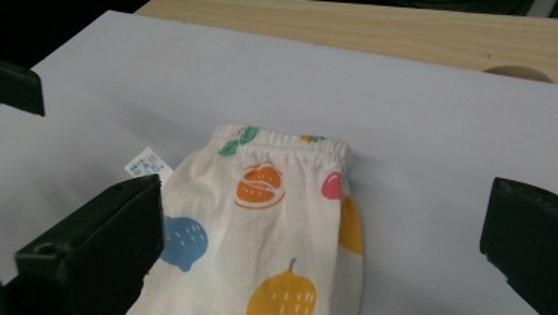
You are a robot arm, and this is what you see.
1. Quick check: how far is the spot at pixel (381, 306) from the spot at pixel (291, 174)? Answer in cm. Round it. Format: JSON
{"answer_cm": 7}
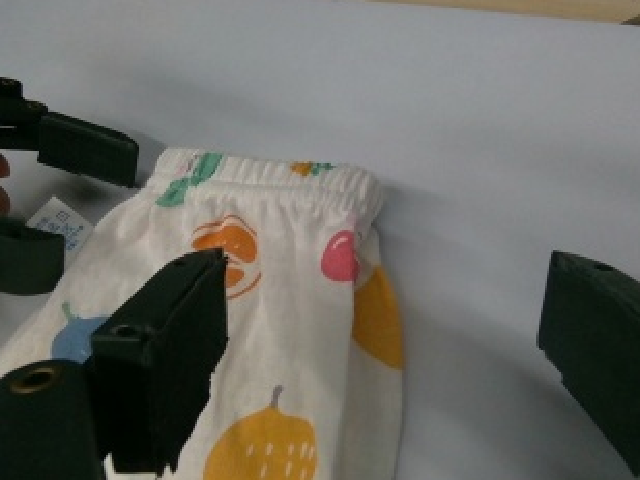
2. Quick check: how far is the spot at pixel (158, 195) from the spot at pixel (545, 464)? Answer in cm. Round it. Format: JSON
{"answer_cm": 14}
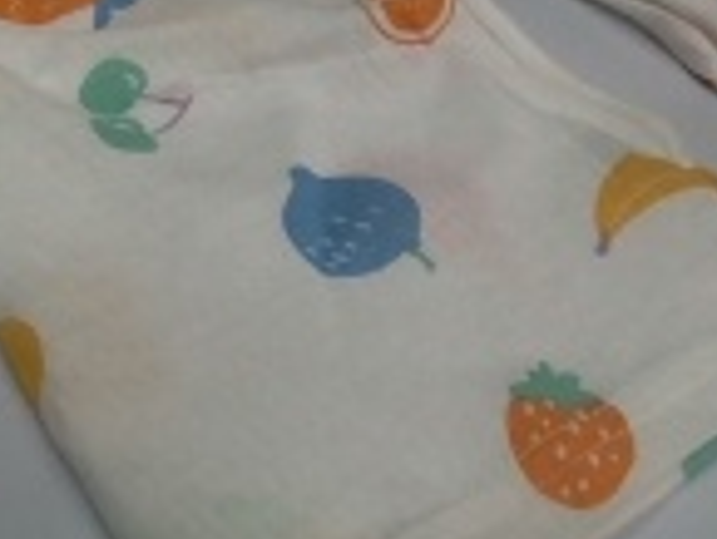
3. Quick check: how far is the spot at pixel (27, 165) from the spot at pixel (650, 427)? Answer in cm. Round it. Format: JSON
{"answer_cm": 12}
